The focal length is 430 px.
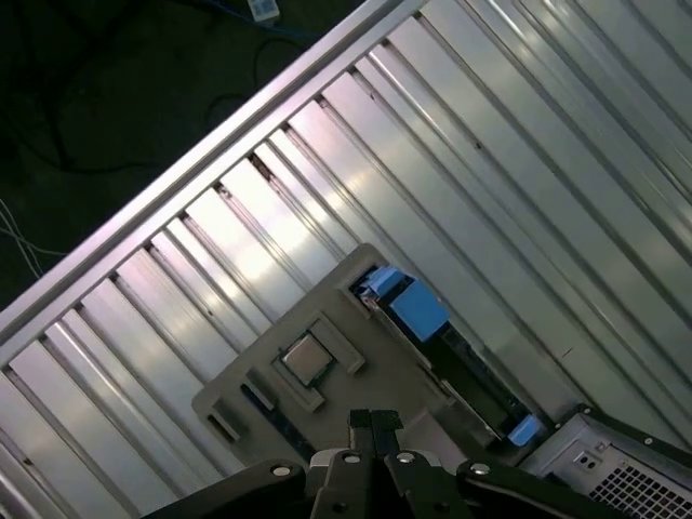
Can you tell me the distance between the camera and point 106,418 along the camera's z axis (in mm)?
368

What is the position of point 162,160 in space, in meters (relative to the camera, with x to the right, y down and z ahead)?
(-0.508, -0.292, 1.200)

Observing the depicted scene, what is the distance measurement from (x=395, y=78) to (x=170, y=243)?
0.251 meters

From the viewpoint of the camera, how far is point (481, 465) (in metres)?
0.113

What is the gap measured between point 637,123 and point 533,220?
5.36 inches

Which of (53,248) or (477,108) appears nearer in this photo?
(477,108)

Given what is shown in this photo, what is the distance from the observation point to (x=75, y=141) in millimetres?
1194

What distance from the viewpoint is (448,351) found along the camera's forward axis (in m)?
0.224

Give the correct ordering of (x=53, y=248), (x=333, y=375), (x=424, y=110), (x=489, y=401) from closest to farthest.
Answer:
(x=489, y=401), (x=333, y=375), (x=424, y=110), (x=53, y=248)

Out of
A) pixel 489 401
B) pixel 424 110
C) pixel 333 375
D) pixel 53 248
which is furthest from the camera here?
pixel 53 248

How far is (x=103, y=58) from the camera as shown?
119.9 cm

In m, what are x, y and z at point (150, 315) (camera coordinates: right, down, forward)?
(-0.169, 0.045, 0.374)

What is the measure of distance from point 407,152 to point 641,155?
220 millimetres

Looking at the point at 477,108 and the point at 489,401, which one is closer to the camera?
the point at 489,401

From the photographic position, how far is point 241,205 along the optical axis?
38.3cm

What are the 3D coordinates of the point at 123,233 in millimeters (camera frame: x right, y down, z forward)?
(-193, -28, 374)

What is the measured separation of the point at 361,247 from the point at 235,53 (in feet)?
3.543

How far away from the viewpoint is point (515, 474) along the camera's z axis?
0.360 feet

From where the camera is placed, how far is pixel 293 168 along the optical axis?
38.3 cm

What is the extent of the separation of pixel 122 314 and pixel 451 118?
342 mm

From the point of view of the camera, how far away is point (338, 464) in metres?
0.112

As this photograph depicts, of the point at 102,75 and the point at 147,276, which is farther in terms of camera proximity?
the point at 102,75

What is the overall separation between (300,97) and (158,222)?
0.167 m
